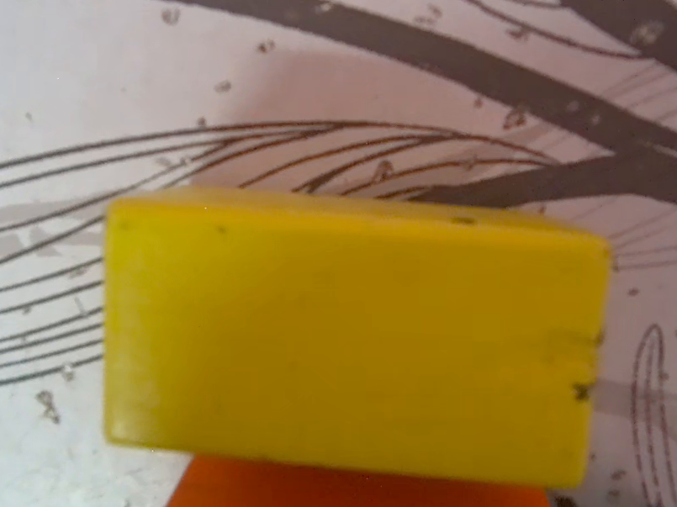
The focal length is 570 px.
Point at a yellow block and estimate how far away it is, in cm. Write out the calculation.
Pixel: (329, 331)
Edge pixels: (105, 311), (595, 355)
Apparent span = √((595 − 105)² + (355 − 311)²) = 492 px
Actual span ≈ 6.1 cm
Depth = focal length × actual span ÷ apparent span = 570 × 6.1 ÷ 492 = 7.1 cm
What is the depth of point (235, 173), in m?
0.096
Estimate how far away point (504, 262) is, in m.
0.068
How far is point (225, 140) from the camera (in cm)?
9.6
